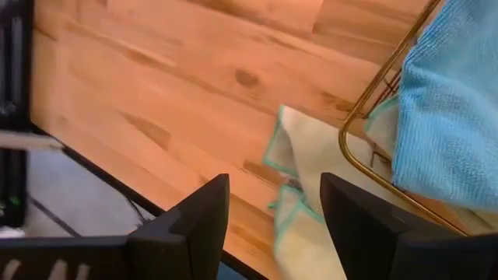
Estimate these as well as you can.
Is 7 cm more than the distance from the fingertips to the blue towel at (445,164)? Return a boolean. False
